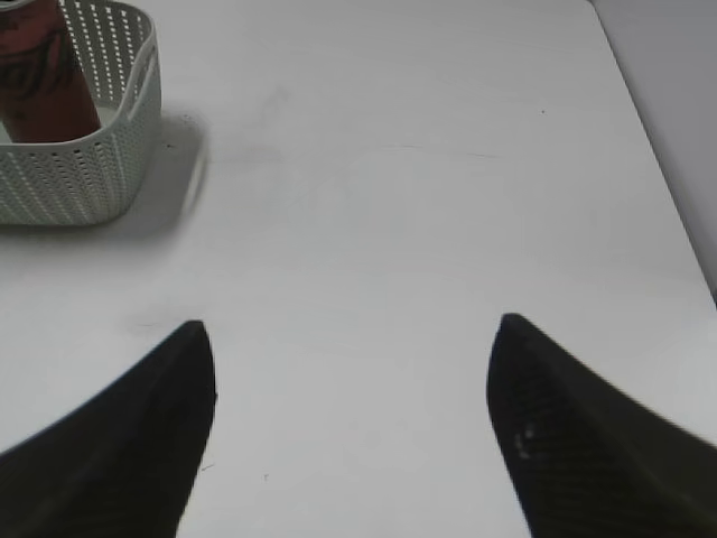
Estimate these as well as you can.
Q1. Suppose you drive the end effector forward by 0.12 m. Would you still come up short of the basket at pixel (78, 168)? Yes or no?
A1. Yes.

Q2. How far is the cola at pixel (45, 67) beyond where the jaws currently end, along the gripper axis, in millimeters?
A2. 236 mm.

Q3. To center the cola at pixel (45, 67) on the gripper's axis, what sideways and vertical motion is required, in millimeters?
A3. Left 173 mm; up 36 mm.

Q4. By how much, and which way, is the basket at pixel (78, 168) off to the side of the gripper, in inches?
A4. Left 6.2 in.

